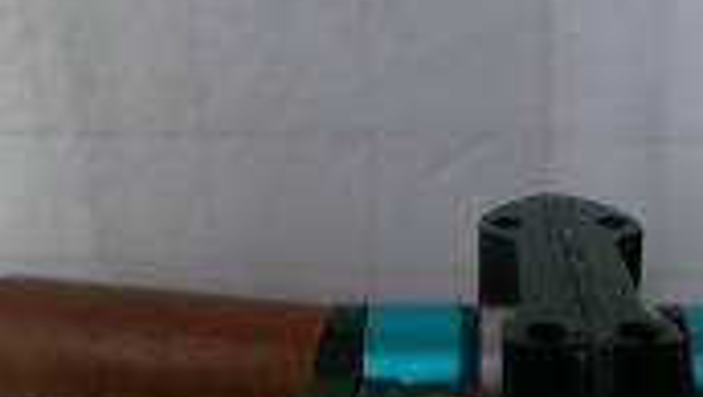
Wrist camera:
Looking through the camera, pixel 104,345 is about 5 in away.
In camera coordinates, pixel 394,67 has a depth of 5 in.
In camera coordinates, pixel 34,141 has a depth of 5 in.
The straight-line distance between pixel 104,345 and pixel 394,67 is 2 in.
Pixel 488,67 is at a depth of 5 in.
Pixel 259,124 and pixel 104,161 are 1 in apart.
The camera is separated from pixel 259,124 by 5 in.
